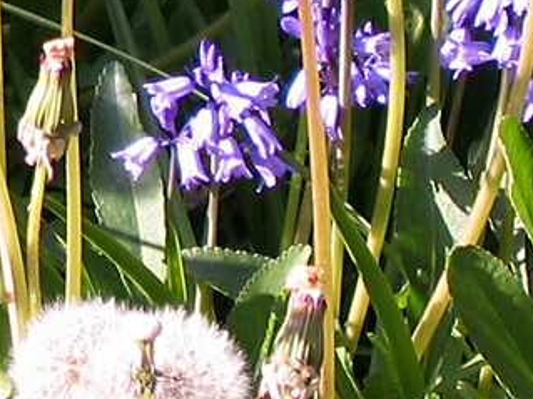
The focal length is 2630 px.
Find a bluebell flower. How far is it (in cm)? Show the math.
Pixel: (211, 126)
Endpoints: (114, 152), (273, 131)
Apparent size = √((273 − 114)² + (152 − 131)²) = 160 px
Real size ≈ 4.5 cm
Distance = focal length × real size / apparent size = 2630 × 4.5 / 160 = 74.0 cm
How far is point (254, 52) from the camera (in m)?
0.828
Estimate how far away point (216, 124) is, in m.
0.732
